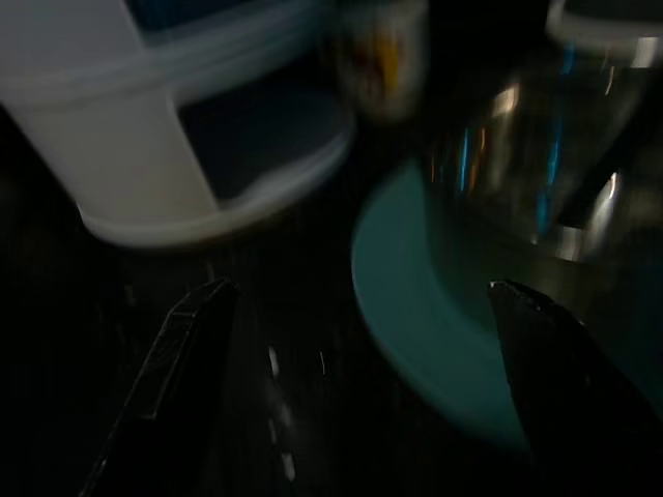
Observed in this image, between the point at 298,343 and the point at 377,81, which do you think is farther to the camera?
the point at 377,81

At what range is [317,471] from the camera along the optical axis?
0.159 m

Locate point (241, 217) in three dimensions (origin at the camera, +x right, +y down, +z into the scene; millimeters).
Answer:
(-63, -19, 285)

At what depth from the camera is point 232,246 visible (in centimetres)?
28.5

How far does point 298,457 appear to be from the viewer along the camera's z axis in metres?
0.165

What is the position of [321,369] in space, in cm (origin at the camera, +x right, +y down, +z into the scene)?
(-0.6, 5.6, 19.4)

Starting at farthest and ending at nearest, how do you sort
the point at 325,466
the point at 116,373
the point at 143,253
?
the point at 143,253 → the point at 116,373 → the point at 325,466

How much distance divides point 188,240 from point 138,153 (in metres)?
0.066

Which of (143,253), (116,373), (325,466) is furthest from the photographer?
(143,253)

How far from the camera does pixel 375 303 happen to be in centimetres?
20.6

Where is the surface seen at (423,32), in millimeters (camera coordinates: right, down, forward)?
(71, -172, 341)

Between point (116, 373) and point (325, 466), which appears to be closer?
point (325, 466)

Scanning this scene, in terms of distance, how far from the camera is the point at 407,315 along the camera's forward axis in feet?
0.648

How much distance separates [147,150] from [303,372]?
0.164 m

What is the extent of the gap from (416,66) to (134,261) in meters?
0.269

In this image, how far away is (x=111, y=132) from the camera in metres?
0.251

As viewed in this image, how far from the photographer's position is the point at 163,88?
9.11 inches

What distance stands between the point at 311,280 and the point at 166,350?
16.7 centimetres

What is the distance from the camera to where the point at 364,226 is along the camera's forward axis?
9.91 inches

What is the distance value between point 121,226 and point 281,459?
0.706ft

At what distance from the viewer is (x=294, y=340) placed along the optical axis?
21.1 centimetres

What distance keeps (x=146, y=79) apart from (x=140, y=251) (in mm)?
124
